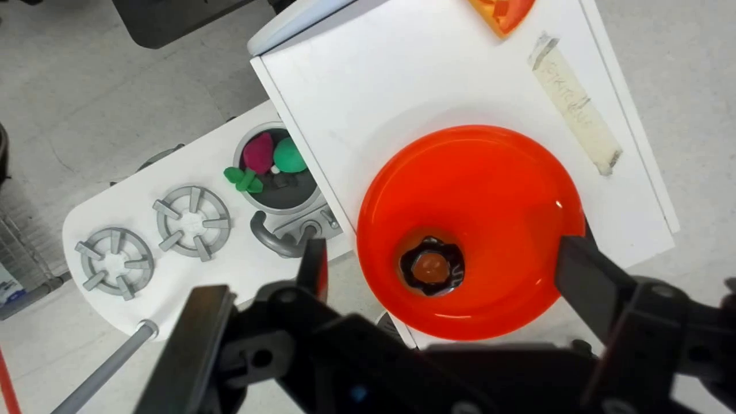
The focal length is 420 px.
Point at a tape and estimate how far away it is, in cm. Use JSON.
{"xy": [577, 106], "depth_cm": 33.8}
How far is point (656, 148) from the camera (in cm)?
113.0
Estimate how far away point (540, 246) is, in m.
0.359
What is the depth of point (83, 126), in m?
1.178
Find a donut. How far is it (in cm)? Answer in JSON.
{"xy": [432, 267], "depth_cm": 34.5}
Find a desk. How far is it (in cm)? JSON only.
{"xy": [396, 80], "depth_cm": 33.9}
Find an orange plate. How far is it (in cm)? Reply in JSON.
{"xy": [499, 190], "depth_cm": 35.3}
